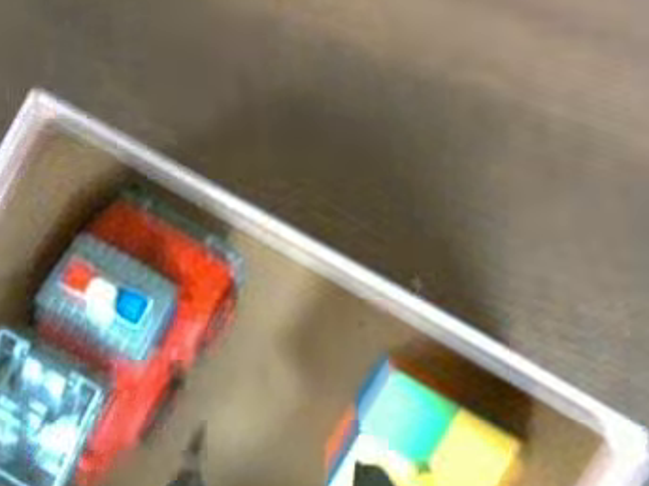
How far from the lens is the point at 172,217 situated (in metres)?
0.258

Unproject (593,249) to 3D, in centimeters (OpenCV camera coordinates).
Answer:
(11.1, 0.3, 26.7)

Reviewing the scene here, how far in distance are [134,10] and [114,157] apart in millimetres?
68

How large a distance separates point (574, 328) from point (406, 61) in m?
0.133

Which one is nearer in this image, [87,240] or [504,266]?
[87,240]

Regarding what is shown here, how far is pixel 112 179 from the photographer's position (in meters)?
0.264

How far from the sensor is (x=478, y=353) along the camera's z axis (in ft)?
0.862

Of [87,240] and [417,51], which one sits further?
[417,51]

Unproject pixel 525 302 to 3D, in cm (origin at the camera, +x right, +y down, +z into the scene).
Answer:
(8.3, 2.5, 26.5)

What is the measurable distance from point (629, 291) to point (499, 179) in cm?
7.1

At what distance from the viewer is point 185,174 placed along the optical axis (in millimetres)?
260

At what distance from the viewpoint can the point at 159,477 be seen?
0.258 m

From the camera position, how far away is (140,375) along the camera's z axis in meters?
0.210

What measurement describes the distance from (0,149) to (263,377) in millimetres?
154

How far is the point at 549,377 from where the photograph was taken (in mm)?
264

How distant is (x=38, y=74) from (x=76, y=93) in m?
0.020

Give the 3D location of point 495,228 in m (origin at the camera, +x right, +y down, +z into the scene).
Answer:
(0.071, -0.006, 0.266)

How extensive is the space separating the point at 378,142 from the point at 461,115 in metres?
0.036

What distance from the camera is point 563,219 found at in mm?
267

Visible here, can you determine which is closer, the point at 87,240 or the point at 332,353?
the point at 87,240

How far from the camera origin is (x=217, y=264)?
8.83 inches
